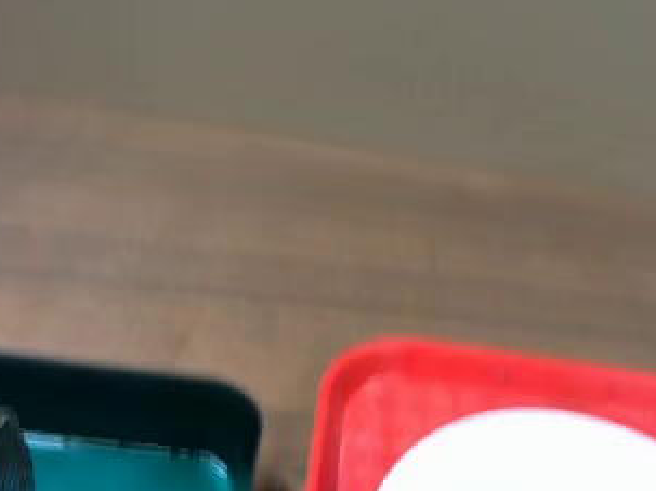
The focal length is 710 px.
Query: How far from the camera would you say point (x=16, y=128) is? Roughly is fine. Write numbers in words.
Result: five hundred seventy-five millimetres
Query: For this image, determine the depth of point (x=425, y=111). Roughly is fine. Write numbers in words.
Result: six hundred four millimetres
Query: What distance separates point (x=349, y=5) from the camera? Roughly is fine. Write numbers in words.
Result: five hundred sixty millimetres
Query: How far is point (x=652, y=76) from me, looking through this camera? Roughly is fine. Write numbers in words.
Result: five hundred sixty-six millimetres
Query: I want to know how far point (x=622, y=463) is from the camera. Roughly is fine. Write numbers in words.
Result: three hundred nineteen millimetres
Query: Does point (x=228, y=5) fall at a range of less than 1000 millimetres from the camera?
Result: yep
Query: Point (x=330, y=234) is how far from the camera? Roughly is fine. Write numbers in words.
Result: four hundred ninety-four millimetres
